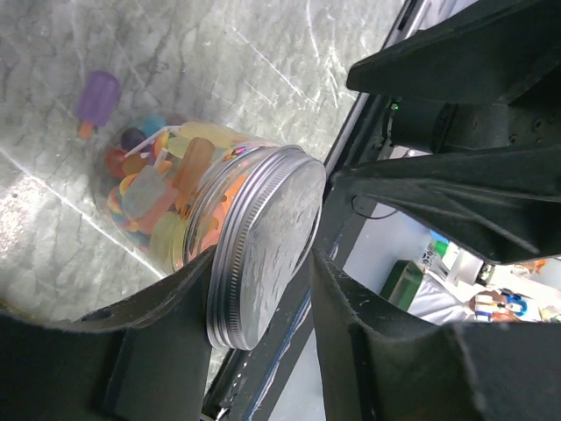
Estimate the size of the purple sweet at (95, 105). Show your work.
Real size ≈ 3.6 cm
Edges: (82, 137), (109, 74)
Size in the image = √((109 − 82)² + (137 − 74)²) = 69 px
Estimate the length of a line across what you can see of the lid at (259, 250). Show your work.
Real size ≈ 8.5 cm
Edges: (216, 347), (304, 152)
Size in the image = √((304 − 216)² + (347 − 152)²) = 214 px
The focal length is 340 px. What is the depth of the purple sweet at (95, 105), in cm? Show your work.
Distance from the camera = focal length × real size / size in the image = 340 × 3.6 / 69 = 17.7 cm
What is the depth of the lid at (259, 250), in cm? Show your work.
Distance from the camera = focal length × real size / size in the image = 340 × 8.5 / 214 = 13.5 cm
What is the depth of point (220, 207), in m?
0.135
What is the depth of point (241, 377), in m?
0.385
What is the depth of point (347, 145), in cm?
37.8
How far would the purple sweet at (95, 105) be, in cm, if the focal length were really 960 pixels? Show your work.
Distance from the camera = focal length × real size / size in the image = 960 × 3.6 / 69 = 50.1 cm
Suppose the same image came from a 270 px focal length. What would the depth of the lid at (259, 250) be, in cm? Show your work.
Distance from the camera = focal length × real size / size in the image = 270 × 8.5 / 214 = 10.7 cm
